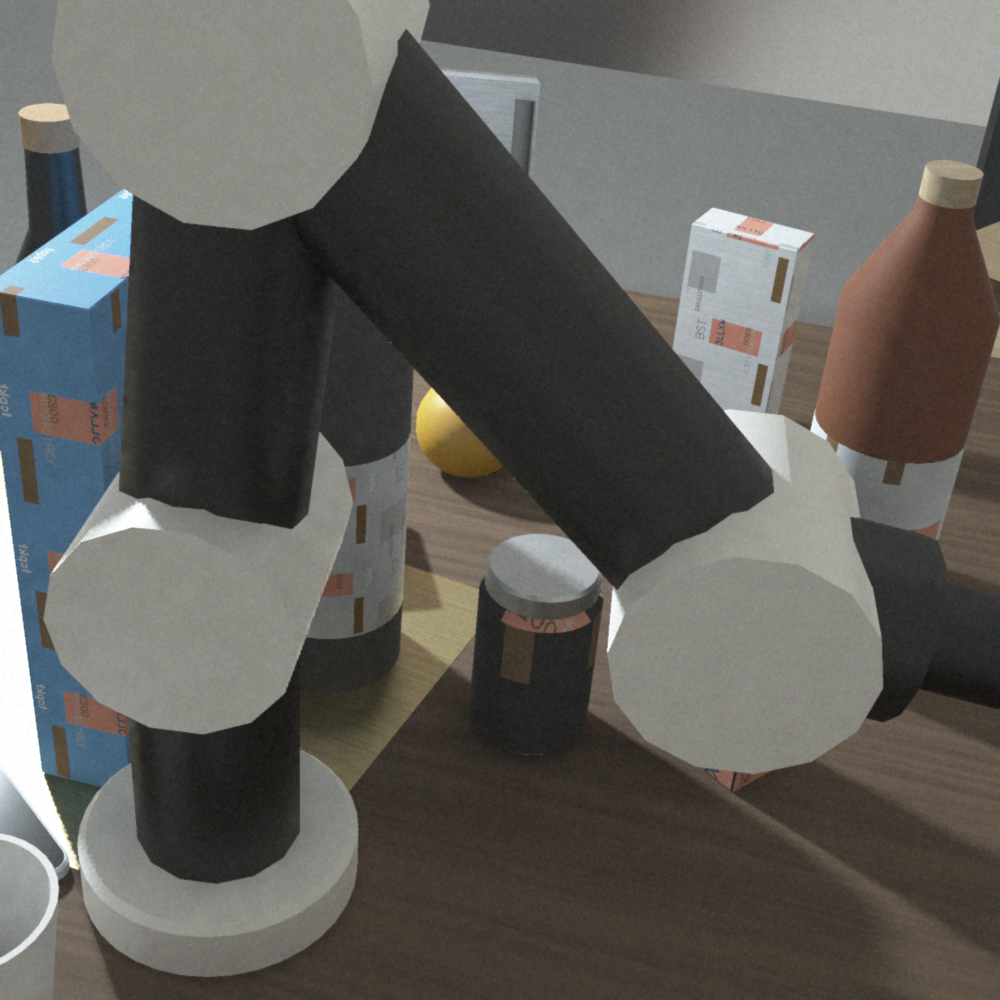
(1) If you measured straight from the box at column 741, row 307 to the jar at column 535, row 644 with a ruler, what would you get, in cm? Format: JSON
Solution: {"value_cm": 41.6}
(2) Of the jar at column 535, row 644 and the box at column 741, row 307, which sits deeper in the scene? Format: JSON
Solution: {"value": "box"}
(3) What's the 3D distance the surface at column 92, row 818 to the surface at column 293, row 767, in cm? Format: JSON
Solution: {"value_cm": 11.0}
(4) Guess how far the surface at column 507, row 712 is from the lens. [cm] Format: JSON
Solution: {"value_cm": 79.4}
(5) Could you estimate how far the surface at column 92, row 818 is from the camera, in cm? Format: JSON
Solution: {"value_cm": 70.3}
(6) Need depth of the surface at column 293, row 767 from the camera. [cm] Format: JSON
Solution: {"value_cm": 67.3}
